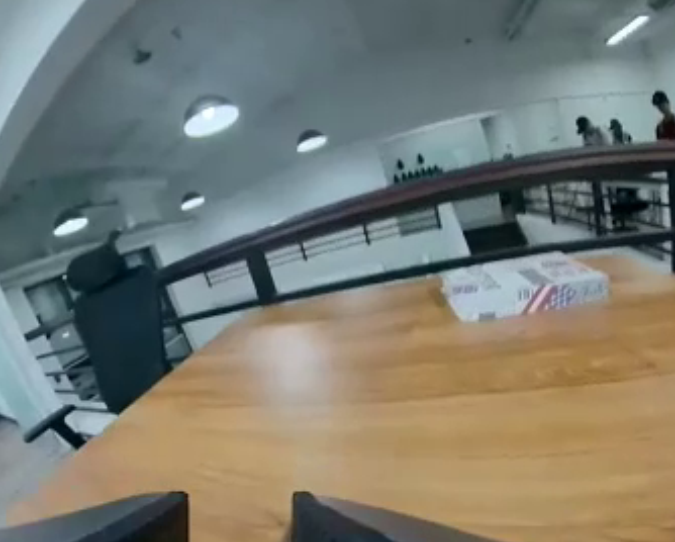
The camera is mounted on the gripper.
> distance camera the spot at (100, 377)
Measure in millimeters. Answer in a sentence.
The range from the camera to the spot at (100, 377) is 958 millimeters.
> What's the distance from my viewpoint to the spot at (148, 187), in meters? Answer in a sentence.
Relative to the camera, the spot at (148, 187) sits at a depth of 5.748 meters.
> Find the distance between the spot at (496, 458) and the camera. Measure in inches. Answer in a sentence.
The distance between the lens and the spot at (496, 458) is 9.0 inches.
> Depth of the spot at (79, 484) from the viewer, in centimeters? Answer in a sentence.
The z-distance from the camera to the spot at (79, 484) is 22.9 centimeters.
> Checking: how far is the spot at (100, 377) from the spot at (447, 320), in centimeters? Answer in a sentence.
The spot at (100, 377) and the spot at (447, 320) are 128.4 centimeters apart.
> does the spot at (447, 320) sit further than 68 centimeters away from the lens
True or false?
false
